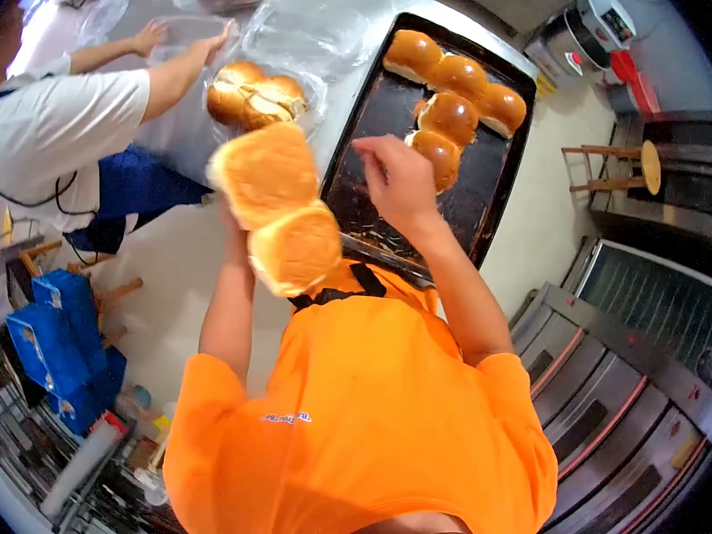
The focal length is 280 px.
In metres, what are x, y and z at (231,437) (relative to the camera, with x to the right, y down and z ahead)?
(-0.112, 0.159, 0.200)

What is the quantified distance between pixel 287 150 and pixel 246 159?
57mm

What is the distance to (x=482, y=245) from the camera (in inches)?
24.17

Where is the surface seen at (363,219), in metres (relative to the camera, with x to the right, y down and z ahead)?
(0.017, -0.107, 0.613)

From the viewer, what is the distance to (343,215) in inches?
24.13

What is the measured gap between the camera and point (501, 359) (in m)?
0.364

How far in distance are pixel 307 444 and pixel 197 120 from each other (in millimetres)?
797

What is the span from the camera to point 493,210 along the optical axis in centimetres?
59.1

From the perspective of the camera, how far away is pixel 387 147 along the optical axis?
302 mm

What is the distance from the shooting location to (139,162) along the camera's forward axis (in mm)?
555

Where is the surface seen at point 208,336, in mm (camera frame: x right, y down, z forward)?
(-250, 121, 411)

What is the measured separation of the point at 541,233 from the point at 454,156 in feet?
7.646

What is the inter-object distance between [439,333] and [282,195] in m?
0.331

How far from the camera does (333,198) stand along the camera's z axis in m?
0.597

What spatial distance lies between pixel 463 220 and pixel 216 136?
613 millimetres

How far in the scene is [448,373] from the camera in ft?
1.082

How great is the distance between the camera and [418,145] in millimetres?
514
